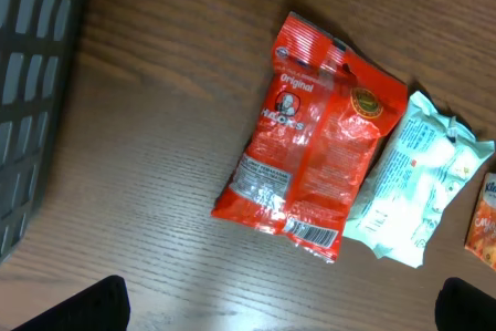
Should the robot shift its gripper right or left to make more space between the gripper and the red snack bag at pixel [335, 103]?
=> left
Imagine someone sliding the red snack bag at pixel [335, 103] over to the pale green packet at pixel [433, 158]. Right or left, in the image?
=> right
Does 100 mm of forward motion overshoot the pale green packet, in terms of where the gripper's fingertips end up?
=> no
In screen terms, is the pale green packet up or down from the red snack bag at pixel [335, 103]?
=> down
